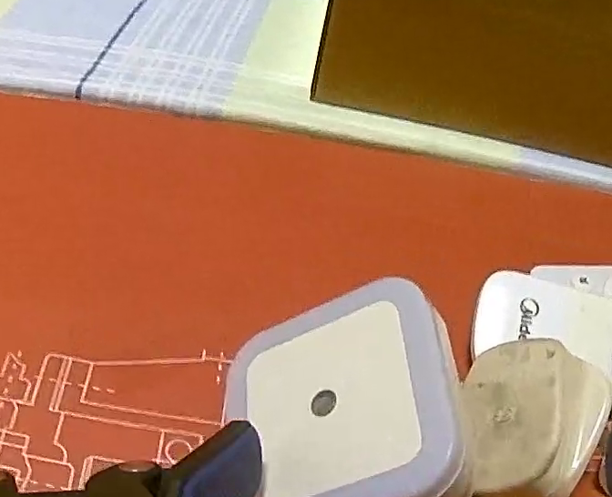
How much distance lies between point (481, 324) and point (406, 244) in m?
0.060

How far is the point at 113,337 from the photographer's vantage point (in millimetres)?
223

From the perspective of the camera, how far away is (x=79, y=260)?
245 mm

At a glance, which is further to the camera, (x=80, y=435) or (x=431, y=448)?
(x=80, y=435)

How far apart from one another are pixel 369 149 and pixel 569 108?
0.102 m

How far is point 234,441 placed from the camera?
5.18 inches

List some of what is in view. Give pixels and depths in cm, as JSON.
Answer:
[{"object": "square white night light", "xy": [345, 410], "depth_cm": 16.6}, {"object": "red mat", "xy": [90, 237], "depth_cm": 25.4}, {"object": "beige plug", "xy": [532, 423], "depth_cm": 17.5}, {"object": "open cardboard box", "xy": [591, 27], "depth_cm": 27.7}]

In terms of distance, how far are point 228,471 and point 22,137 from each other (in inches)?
8.59

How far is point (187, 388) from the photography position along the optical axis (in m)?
0.215

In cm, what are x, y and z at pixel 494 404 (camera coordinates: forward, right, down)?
(18.9, 5.4, 4.6)

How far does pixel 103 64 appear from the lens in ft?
1.086

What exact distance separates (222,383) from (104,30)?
228 mm

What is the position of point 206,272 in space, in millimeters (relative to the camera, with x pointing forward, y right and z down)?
(250, -37, 9)

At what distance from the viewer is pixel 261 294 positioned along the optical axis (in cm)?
24.6

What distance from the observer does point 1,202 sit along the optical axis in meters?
0.259

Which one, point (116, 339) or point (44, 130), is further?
point (44, 130)

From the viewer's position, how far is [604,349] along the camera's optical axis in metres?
0.223

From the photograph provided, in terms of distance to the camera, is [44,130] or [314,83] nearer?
[44,130]
